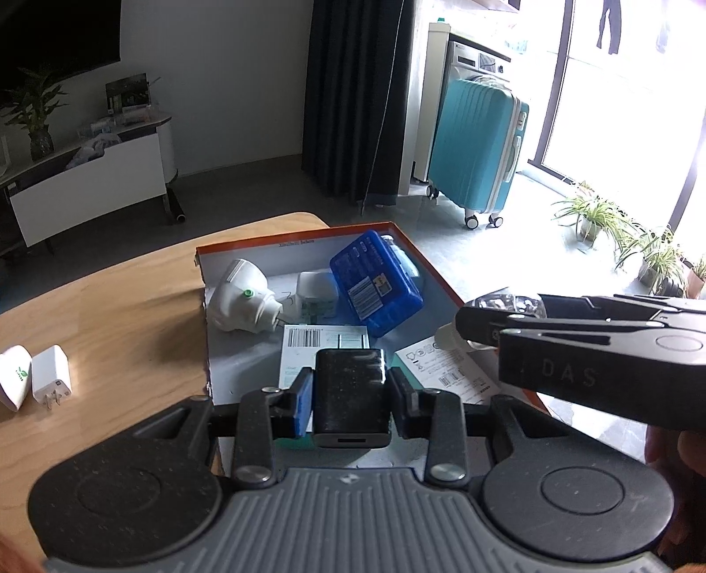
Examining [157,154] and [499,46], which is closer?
[157,154]

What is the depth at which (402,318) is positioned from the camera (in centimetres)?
28.7

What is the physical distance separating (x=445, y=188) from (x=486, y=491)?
1517 millimetres

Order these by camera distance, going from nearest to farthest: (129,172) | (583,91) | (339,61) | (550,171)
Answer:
(129,172) < (339,61) < (583,91) < (550,171)

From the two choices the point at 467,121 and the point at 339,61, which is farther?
the point at 467,121

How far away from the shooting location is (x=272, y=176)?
154.5 centimetres

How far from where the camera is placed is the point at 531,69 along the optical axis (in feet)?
5.914

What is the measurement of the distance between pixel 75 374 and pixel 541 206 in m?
2.150

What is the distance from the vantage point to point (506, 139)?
1075mm

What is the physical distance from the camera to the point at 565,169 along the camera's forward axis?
2035 mm

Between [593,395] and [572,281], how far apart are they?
1.359 meters

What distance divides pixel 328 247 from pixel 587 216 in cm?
168.6

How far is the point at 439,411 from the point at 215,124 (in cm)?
162.2

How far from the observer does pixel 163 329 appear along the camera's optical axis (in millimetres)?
290

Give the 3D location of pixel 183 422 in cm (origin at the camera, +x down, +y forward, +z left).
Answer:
(3.6, 8.4, 5.0)

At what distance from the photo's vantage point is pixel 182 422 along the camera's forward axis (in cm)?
8.3

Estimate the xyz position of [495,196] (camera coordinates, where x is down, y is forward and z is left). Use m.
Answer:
(-0.447, 1.255, -0.597)

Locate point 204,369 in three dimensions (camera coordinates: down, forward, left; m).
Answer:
(0.058, 0.262, 0.129)

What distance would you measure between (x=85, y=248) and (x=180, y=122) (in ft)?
2.278

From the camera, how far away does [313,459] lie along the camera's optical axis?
0.691ft

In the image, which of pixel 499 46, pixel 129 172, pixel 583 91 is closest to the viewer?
pixel 129 172

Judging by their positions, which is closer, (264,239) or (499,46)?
(264,239)

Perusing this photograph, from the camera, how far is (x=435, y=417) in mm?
85
